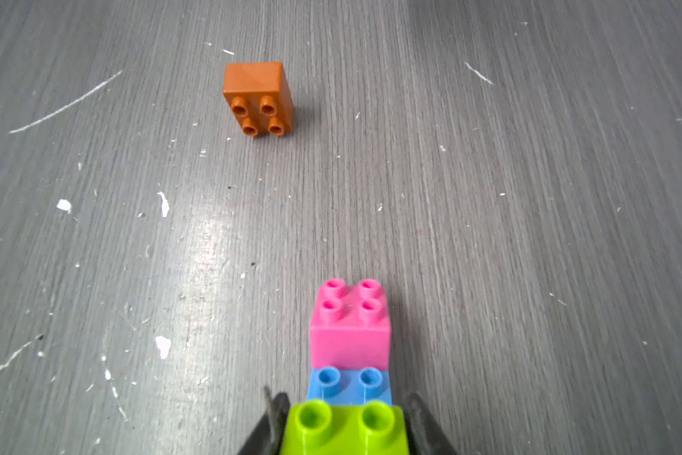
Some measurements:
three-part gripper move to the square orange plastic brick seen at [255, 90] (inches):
left by 2.2; up by 3.3; forward by 4.4
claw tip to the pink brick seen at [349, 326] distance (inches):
0.9
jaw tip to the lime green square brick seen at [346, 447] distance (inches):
1.0
